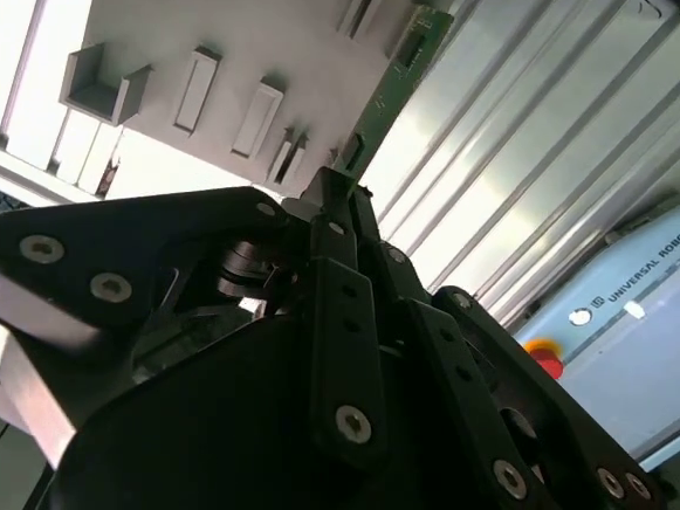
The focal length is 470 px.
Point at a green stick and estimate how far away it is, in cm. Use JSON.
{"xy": [402, 71], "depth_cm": 16.1}
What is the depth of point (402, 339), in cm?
10.1
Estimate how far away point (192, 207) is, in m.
0.103
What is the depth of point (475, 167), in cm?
35.0
